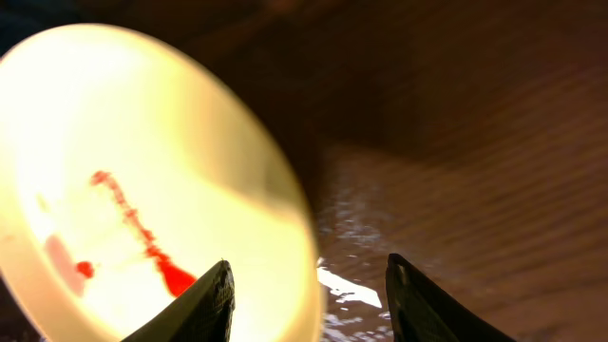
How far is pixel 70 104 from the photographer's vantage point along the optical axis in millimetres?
150

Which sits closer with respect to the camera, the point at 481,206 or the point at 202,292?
the point at 202,292

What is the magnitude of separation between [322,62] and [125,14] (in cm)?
9.9

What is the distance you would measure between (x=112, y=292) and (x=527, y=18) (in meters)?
0.25

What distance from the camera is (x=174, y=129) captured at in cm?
14.9

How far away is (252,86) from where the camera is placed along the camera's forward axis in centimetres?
14.6

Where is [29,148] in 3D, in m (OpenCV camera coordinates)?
(-0.143, -0.011, 0.161)

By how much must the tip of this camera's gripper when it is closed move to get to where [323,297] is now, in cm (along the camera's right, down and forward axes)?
(1.2, 3.2, 6.7)

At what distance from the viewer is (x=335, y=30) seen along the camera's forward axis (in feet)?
0.44

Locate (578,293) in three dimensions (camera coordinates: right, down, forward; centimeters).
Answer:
(12.6, 5.6, 13.9)

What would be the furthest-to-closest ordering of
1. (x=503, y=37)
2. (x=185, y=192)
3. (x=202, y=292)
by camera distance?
(x=185, y=192) → (x=503, y=37) → (x=202, y=292)

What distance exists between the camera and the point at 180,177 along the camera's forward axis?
0.15 metres

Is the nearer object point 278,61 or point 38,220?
point 278,61

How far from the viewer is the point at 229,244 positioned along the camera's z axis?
0.16 meters

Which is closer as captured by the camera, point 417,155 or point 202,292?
point 202,292

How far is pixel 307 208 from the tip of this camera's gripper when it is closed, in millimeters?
61

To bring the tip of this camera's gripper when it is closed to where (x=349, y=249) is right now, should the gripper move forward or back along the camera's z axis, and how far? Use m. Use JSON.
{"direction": "forward", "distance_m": 0.059}

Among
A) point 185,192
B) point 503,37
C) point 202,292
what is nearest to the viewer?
point 202,292

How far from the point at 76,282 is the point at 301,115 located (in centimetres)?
16.6

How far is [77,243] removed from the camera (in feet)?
0.57

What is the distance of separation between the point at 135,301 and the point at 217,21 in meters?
0.16

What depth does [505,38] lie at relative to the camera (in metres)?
0.12

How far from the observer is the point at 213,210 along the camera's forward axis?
156 millimetres

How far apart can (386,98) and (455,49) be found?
0.03 metres

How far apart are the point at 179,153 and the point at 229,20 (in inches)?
2.66

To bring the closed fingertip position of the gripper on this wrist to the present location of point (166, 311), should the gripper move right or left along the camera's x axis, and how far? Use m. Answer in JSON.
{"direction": "left", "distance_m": 0.028}

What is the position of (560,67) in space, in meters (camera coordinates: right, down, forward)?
(0.105, -0.041, 0.124)
